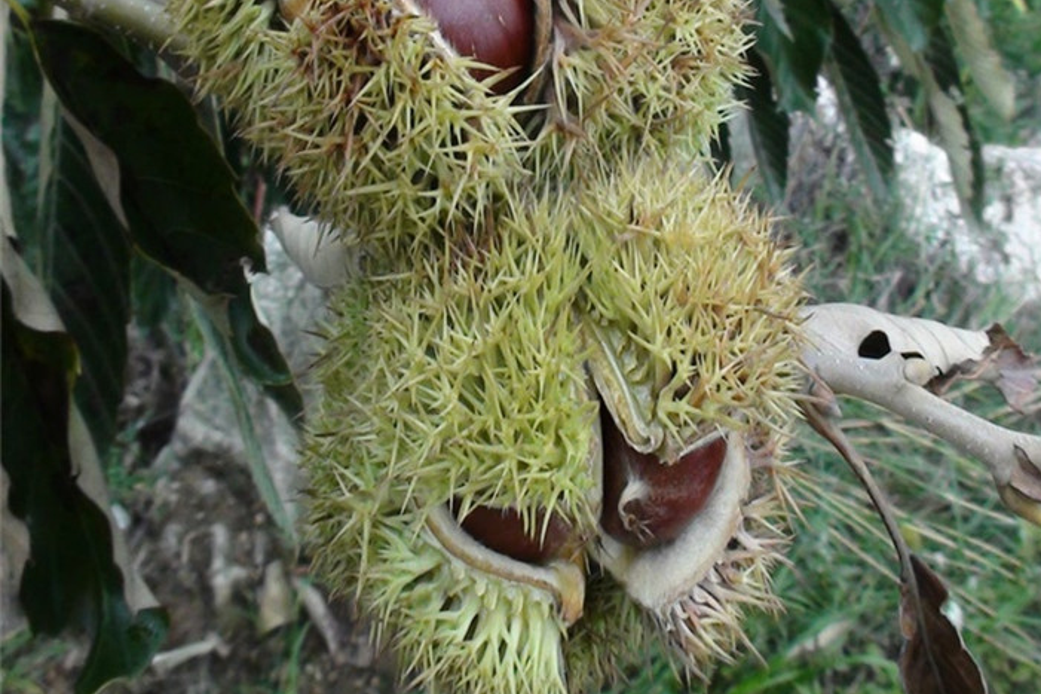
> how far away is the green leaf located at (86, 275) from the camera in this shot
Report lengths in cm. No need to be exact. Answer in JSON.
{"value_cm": 44}
